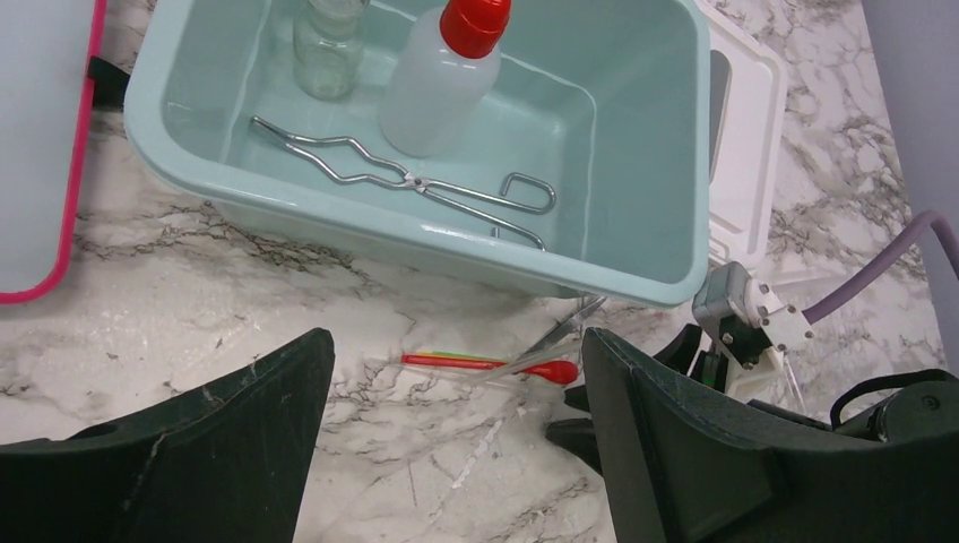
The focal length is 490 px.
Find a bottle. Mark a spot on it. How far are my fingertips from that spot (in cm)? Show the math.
Where the fingertips would meet: at (460, 339), depth ~ 14.9 cm
Bottle: at (448, 67), depth ~ 28.2 cm
Ahead = object depth - fingertip depth = 28.2 - 14.9 = 13.3 cm
Right of the fingertips ~ -1.3 cm
Down from the fingertips ~ -14.0 cm
Distance = sqrt(ahead**2 + right**2 + down**2) = sqrt(13.3**2 + (-1.3)**2 + (-14.0)**2) = 19.4 cm
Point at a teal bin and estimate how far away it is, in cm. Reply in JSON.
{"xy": [590, 119], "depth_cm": 40.2}
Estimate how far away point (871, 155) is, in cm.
64.1
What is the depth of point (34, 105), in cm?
25.5
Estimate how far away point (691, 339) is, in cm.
31.2
